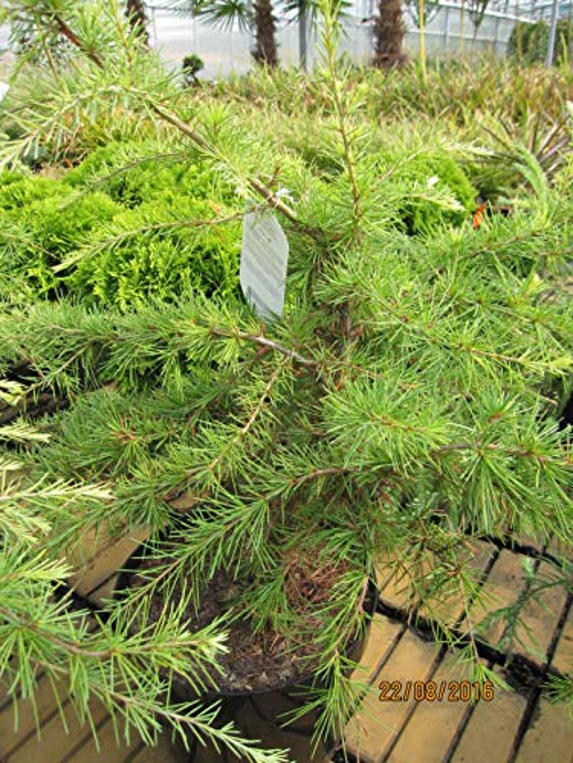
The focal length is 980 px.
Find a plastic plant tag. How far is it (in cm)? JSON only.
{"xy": [263, 263], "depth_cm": 99.2}
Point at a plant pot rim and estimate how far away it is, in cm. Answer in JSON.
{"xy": [284, 685], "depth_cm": 106.9}
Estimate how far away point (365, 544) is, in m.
0.99
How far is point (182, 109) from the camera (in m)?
0.91
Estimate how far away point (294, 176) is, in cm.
101.6
